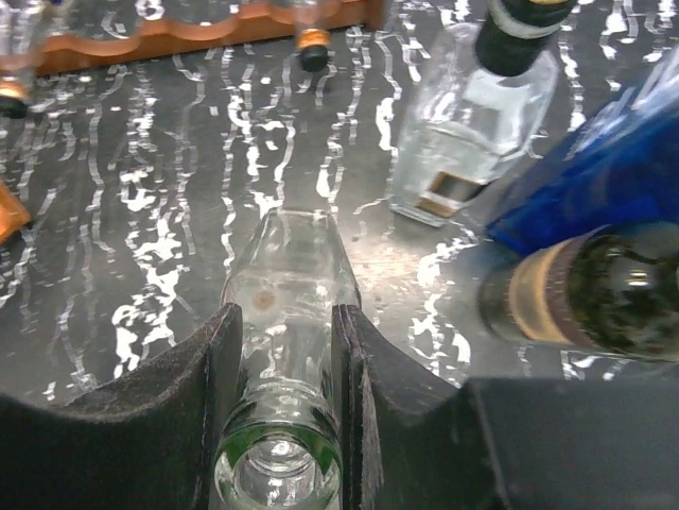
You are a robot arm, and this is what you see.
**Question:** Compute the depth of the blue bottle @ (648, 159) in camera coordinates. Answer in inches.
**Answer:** 8.4

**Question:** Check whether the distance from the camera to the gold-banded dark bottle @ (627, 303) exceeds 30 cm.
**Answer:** No

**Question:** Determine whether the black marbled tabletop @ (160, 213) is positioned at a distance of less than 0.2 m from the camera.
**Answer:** No

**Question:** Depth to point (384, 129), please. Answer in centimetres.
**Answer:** 44.5

